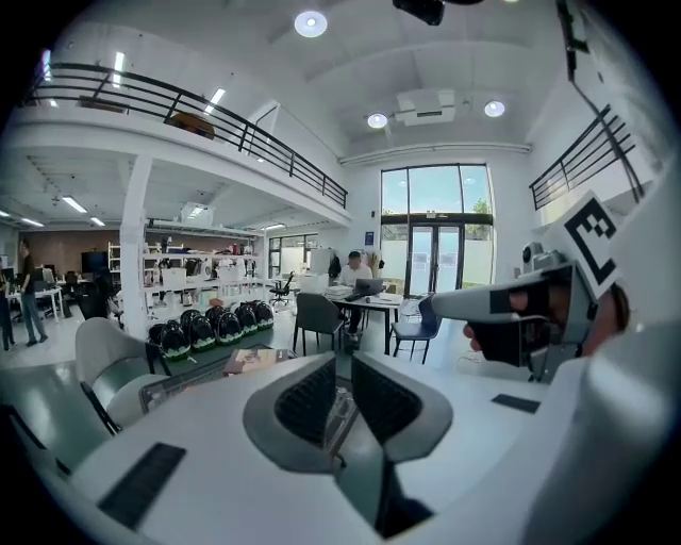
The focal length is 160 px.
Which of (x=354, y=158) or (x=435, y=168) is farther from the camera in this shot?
(x=354, y=158)

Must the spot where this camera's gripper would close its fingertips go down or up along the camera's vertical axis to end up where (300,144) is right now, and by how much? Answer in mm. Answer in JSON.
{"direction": "up", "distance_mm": 3521}

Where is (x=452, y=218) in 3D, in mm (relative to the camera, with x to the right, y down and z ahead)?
(3404, -1616, 4161)

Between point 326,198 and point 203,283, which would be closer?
point 203,283

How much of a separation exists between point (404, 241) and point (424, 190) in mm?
1807

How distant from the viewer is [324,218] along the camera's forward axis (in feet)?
14.863

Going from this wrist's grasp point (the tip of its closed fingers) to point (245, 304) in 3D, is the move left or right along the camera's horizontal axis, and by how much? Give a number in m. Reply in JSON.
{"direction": "left", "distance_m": 1.433}

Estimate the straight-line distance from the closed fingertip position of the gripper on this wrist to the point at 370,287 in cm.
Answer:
174.0

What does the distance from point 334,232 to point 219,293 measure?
413.6cm

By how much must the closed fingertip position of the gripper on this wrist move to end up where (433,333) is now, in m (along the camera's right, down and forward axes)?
(0.937, 0.570, 1.327)

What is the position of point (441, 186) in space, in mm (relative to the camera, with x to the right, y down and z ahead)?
(3183, -2695, 4246)

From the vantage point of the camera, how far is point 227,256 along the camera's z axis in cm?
224.3

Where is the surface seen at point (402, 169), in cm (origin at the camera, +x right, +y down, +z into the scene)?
(214.0, -350.1, 475.9)

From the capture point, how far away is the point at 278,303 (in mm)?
4928

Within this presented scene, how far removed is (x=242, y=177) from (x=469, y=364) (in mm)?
4179

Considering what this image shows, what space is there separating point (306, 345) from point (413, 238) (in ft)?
14.395

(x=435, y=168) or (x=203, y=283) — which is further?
(x=435, y=168)

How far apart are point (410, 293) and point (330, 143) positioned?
5.530m

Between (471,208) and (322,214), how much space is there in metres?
4.434

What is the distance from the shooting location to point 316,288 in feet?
5.738

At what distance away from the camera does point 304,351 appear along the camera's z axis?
1.694m

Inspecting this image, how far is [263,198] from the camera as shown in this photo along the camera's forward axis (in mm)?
3408

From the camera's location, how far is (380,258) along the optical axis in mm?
4883

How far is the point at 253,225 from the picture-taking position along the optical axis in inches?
212.34

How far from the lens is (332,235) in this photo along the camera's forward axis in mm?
5753

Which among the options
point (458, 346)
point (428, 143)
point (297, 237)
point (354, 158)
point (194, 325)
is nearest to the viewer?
point (194, 325)

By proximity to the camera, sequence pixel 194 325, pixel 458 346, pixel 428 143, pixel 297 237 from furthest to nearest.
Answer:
pixel 297 237 → pixel 428 143 → pixel 458 346 → pixel 194 325
